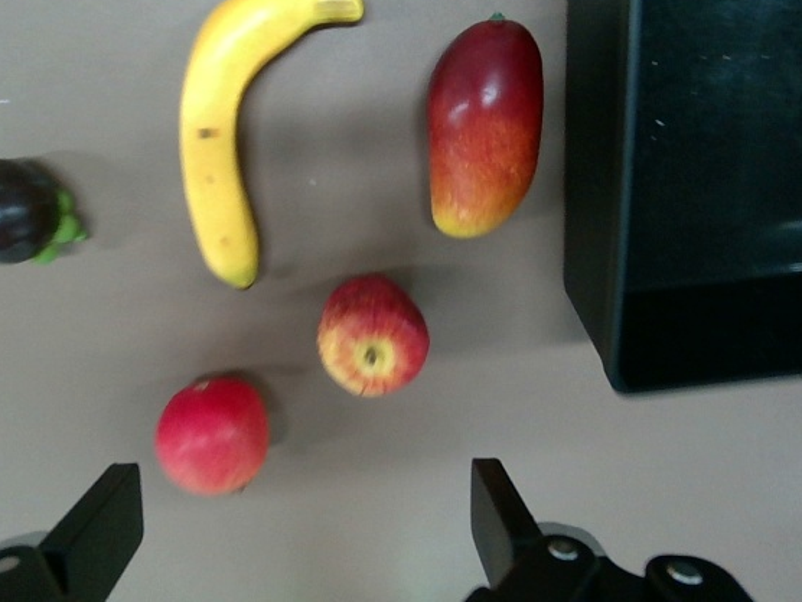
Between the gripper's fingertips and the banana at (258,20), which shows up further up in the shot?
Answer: the banana at (258,20)
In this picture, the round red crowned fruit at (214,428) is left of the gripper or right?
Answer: left
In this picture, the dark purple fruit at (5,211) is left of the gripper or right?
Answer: left
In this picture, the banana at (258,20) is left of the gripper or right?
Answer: left
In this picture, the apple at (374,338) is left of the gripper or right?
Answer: right
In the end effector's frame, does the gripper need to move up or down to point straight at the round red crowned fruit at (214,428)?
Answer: down
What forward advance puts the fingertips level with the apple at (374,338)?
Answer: 16.7 centimeters
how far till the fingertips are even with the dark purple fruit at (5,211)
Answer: 15.7 centimeters
